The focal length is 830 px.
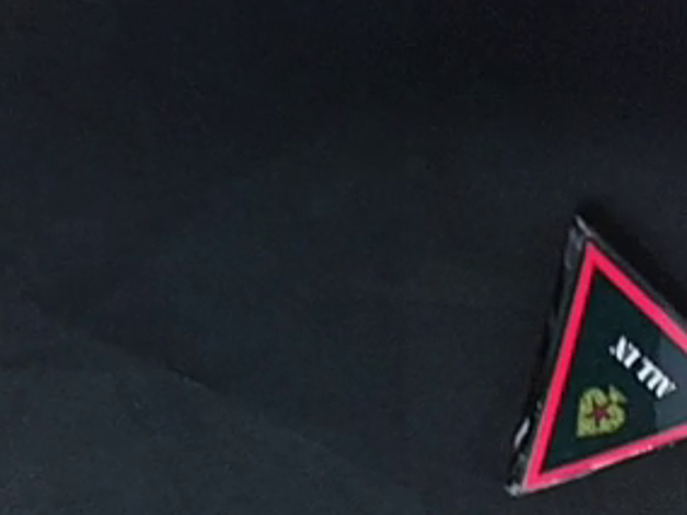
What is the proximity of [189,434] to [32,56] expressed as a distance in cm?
10.1

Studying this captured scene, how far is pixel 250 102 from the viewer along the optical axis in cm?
18.8

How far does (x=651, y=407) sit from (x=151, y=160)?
0.132 m

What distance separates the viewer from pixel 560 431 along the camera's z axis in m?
0.184

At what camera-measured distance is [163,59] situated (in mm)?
188

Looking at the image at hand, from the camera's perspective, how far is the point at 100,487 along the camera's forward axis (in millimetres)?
205

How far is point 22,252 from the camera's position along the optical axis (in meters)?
0.197

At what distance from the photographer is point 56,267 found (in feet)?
0.647

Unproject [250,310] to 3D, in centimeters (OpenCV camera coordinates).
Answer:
(-2.2, 1.3, 19.5)

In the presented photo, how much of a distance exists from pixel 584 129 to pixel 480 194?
0.029 meters

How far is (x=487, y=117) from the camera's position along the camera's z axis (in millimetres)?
185

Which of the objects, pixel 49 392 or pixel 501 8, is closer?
pixel 501 8

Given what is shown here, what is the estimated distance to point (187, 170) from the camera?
191 mm

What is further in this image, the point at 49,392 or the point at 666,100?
the point at 49,392

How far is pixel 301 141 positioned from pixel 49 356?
0.276 ft

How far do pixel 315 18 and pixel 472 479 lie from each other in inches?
4.61

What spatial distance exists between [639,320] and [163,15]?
0.132 meters

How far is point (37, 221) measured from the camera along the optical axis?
196 mm

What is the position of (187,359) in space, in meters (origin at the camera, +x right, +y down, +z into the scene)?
(-0.038, 0.025, 0.198)

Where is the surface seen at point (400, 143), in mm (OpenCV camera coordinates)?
(13, -26, 187)

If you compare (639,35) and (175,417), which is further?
(175,417)
